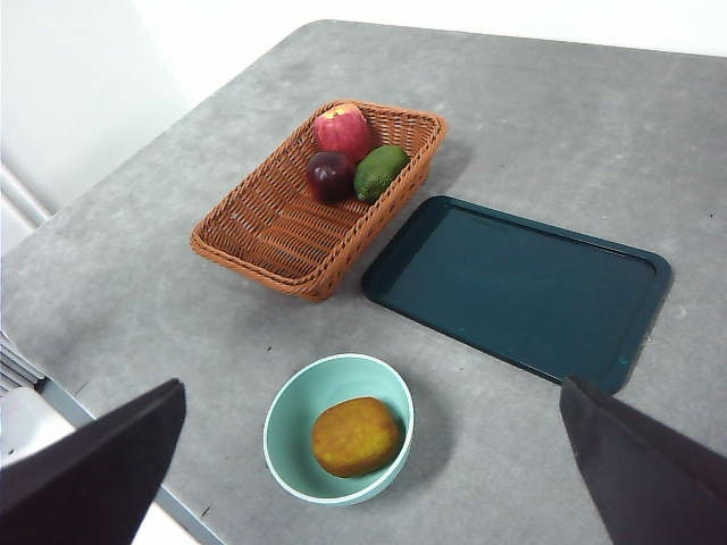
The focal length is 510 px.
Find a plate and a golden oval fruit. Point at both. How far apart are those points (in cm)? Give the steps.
Plate: at (518, 290), depth: about 49.4 cm
Golden oval fruit: at (356, 437), depth: about 39.7 cm
Difference across the image: about 18.9 cm
Depth difference = 49.4 - 39.7 = 9.7 cm
Straight-line distance = sqrt(difference across the image^2 + depth difference^2) = sqrt(18.9^2 + 9.7^2) = 21.2 cm
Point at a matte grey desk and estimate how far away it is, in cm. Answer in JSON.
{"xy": [635, 125], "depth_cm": 61.0}
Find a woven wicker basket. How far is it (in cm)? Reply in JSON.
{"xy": [312, 204], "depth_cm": 63.4}
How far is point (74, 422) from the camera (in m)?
0.521
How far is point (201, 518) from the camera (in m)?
0.428
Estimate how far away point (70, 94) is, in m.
1.240
